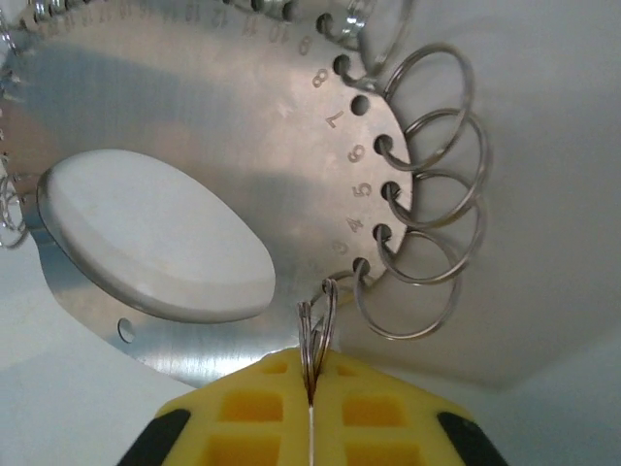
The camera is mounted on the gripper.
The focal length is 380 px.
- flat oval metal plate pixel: (x=195, y=108)
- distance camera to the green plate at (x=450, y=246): no green plate in this image
